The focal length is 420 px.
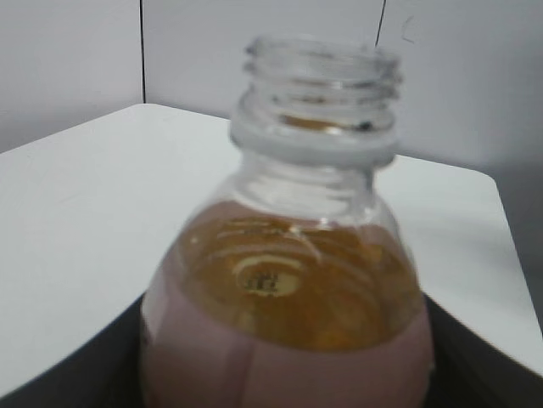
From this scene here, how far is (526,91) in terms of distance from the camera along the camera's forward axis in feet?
1.80

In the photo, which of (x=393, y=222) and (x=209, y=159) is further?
(x=209, y=159)

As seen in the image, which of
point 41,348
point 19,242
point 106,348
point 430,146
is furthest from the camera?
point 430,146

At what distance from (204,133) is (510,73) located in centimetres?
42.1

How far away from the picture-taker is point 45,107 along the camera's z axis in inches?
23.39

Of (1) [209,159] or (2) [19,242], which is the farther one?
(1) [209,159]

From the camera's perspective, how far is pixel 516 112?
1.842ft

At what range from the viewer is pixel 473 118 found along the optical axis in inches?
22.95

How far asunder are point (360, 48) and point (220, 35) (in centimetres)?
21.4

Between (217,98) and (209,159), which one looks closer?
(209,159)

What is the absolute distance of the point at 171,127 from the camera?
628 millimetres

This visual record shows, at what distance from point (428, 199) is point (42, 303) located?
403 millimetres

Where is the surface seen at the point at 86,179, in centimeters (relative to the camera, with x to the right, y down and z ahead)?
(-19.9, -1.1, 45.2)

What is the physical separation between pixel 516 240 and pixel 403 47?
33.2cm

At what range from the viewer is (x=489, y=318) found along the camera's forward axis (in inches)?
12.35

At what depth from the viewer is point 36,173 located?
0.45 meters

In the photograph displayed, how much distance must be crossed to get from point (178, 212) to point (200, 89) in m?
0.34

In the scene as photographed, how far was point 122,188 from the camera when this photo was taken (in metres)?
0.44

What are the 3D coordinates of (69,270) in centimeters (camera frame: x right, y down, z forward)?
(-15.1, 6.0, 31.6)

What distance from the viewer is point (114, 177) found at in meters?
0.47

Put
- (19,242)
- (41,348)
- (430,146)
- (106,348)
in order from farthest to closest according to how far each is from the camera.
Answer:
(430,146), (19,242), (41,348), (106,348)

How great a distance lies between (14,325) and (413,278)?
11.48 inches

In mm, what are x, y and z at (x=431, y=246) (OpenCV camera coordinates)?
(152, 54, 399)
